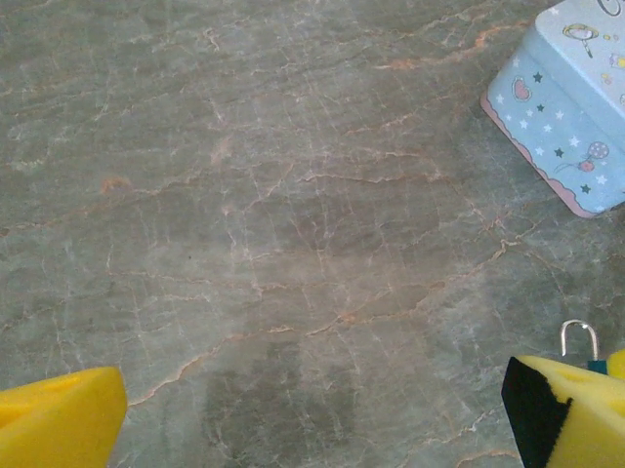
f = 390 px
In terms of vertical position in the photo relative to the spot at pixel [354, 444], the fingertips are further up.
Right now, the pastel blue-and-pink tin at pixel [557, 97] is 9.9 inches from the gripper tips.
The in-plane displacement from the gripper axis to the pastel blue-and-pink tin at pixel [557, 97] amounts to 6.1 inches right and 1.8 inches up.
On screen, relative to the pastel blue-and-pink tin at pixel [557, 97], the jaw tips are lower.
